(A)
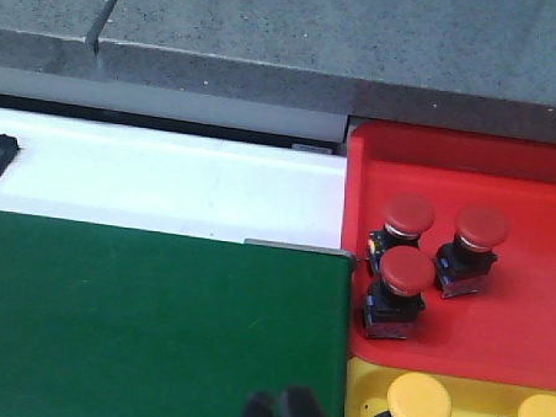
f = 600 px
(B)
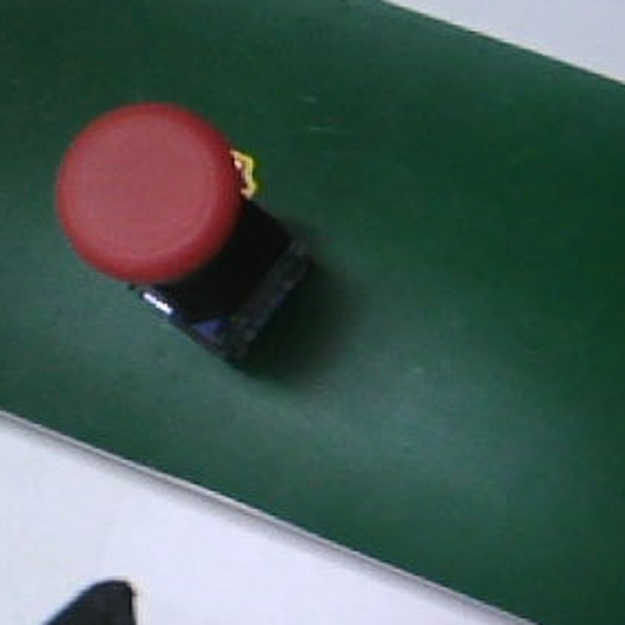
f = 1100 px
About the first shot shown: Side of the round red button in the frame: right.
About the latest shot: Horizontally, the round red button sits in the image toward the left.
